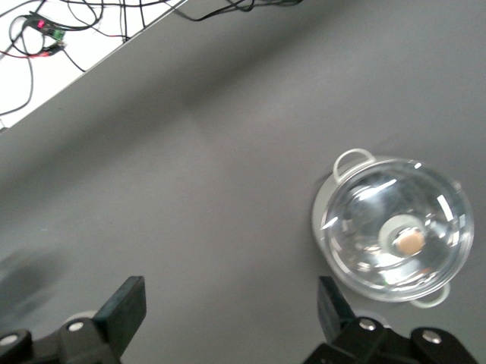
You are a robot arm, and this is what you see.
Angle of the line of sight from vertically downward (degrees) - 8 degrees
